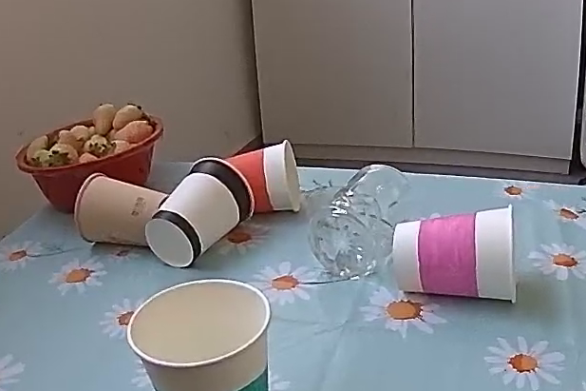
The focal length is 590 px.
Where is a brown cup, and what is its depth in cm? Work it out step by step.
Pixel: (116, 210)
Edge pixels: (107, 244), (125, 182)
Size in pixels = √((125 − 107)² + (244 − 182)²) = 65 px
True size ≈ 6.2 cm
Depth = focal length × true size ÷ size in pixels = 590 × 6.2 ÷ 65 = 56.3 cm
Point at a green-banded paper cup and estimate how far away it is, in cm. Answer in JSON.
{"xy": [206, 375], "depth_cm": 27.0}
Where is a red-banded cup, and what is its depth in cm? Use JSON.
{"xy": [268, 176], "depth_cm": 56.4}
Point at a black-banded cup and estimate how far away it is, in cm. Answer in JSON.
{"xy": [196, 218], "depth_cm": 50.2}
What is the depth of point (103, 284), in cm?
49.9
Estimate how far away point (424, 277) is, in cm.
44.0
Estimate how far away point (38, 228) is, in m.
0.608
